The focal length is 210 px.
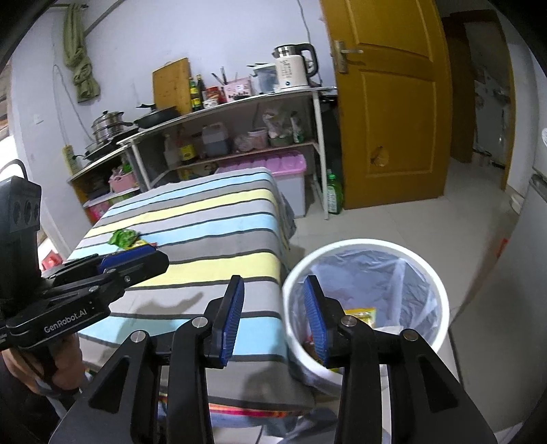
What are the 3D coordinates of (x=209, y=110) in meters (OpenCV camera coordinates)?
(-0.299, -0.566, 0.852)

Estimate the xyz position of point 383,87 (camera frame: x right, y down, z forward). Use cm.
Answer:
(57.8, -73.8, 79.2)

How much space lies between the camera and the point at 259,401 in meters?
0.135

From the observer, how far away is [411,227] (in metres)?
1.011

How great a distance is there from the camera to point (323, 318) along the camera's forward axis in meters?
0.081

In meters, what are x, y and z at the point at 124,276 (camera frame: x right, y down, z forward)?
(-0.105, 0.034, 0.120)

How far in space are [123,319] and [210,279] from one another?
14.8 cm

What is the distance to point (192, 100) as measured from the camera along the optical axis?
1.117 meters

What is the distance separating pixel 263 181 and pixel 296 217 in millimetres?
769

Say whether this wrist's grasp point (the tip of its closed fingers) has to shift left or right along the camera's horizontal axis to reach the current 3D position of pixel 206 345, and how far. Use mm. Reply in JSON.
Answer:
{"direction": "left", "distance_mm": 26}

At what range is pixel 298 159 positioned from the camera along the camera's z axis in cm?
114.6

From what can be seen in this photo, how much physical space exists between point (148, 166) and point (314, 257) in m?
1.195

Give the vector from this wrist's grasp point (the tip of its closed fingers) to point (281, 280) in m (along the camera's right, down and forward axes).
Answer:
(0.012, 0.034, 0.154)

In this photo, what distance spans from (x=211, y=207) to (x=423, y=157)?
4.226 feet

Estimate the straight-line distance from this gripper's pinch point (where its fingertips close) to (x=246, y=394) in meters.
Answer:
0.111

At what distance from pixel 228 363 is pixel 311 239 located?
963 millimetres

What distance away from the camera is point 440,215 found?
3.392 ft

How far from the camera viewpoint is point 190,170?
1.370 metres

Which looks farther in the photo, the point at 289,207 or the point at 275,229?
the point at 289,207

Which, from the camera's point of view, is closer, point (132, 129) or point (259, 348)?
point (259, 348)

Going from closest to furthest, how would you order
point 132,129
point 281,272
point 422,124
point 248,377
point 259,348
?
point 248,377, point 259,348, point 281,272, point 422,124, point 132,129

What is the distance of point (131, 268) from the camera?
0.420 feet

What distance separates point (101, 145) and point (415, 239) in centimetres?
194.2

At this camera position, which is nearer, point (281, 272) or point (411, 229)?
point (281, 272)

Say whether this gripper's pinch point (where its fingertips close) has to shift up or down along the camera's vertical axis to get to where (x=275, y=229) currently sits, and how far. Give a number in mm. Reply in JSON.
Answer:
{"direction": "up", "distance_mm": 37}

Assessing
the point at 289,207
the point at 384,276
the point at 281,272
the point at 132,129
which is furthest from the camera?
the point at 132,129

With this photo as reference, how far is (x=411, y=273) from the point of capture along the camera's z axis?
283 mm
